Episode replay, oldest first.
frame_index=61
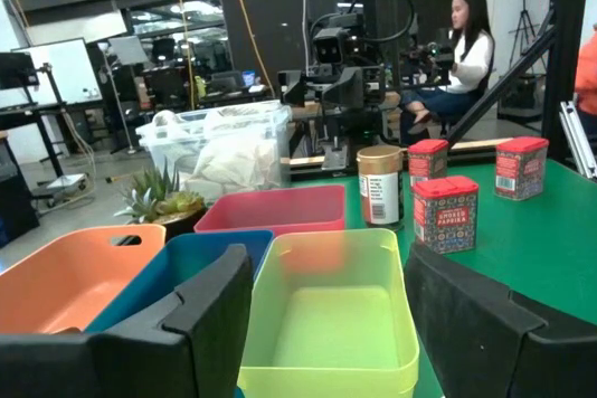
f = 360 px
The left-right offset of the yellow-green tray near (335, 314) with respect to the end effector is 35 millimetres to the right.
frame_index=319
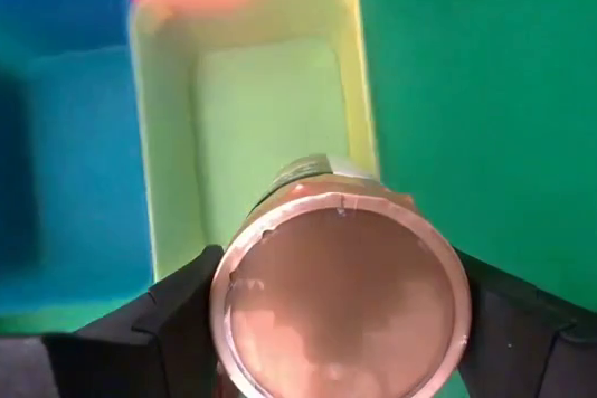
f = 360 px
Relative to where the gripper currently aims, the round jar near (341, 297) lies 2 millimetres to the right and 1 millimetre down.
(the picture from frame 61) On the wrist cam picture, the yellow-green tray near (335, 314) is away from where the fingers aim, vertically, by 198 millimetres down.
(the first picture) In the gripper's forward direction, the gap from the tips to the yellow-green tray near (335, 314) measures 235 millimetres.
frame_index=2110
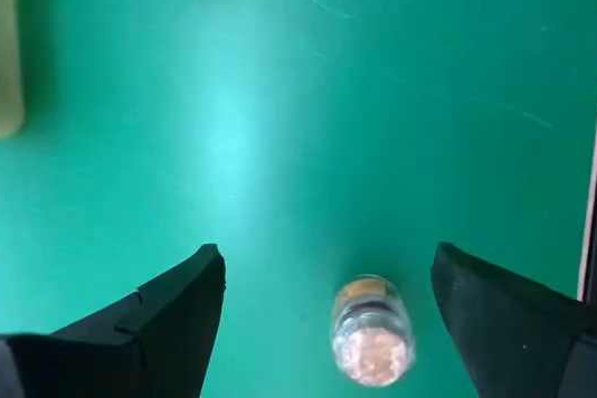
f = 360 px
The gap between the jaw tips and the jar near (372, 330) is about 80 millimetres.
